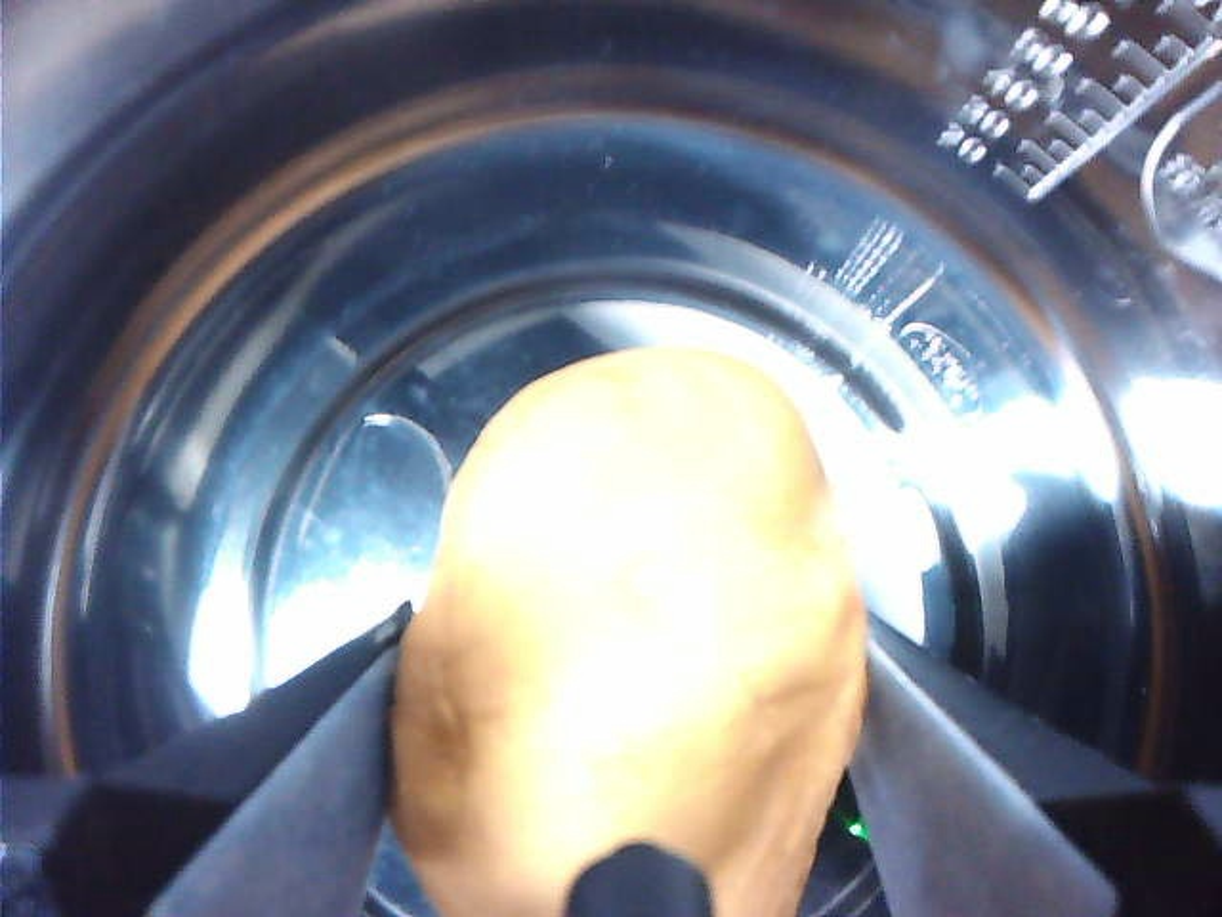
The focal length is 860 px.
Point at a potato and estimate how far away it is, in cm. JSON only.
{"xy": [631, 633], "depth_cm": 9.3}
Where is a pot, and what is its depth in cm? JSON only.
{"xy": [231, 383], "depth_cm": 15.7}
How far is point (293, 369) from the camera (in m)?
0.164
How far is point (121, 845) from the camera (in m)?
0.076
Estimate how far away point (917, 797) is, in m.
0.107
